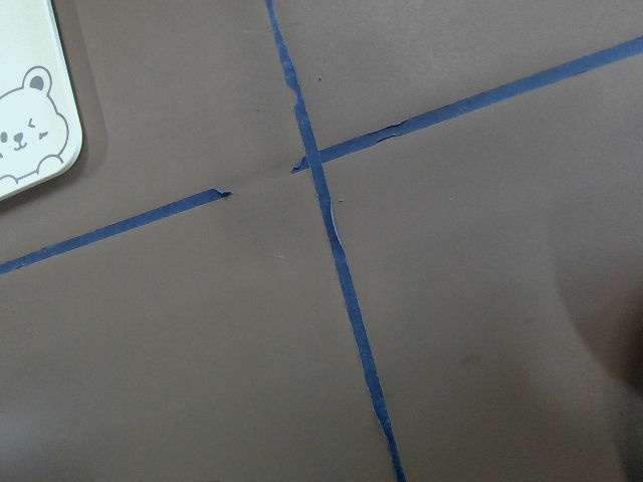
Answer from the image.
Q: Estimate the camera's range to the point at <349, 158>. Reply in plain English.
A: The point at <349, 158> sits about 0.349 m away.
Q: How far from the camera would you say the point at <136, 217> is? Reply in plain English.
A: The depth is 0.400 m.
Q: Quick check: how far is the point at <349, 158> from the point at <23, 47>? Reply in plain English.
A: Close to 0.337 m.
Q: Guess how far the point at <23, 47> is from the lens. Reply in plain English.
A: Maybe 0.436 m.
